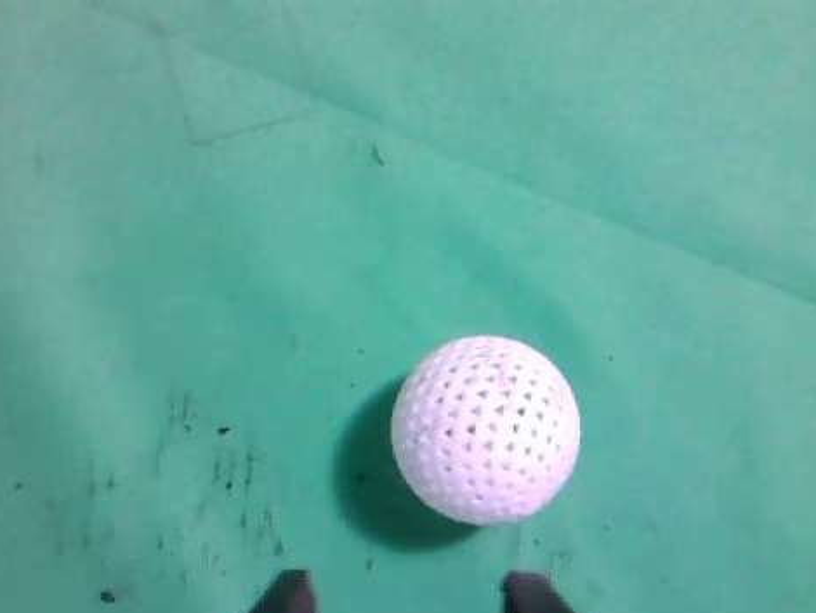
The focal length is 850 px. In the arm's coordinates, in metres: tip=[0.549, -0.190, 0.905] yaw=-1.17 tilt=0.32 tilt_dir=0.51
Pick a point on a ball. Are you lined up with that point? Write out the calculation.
Ball: pixel (485, 431)
Spot straight below the gripper: (406, 477)
Error right in the image ≈ 0.016 m
Error up in the image ≈ 0.010 m
Image right, in the arm's axes = (cos(yaw), sin(yaw)) = (cos(-1.17), sin(-1.17)) = (0.390, -0.921)
Image up, in the arm's axes = (-sin(yaw), cos(yaw)) = (0.921, 0.390)
Move = error right × image right + error up × image up = 0.016 × (0.390, -0.921) + 0.010 × (0.921, 0.390) = (0.015, -0.011) m
Target = tip + move = (0.549, -0.190) + (0.015, -0.011) = (0.564, -0.201) m
Distance to move = √(0.015² + (-0.011)²) = 0.019 m
Lined up (within 0.02 m)? 0.019 < 0.02, so yes
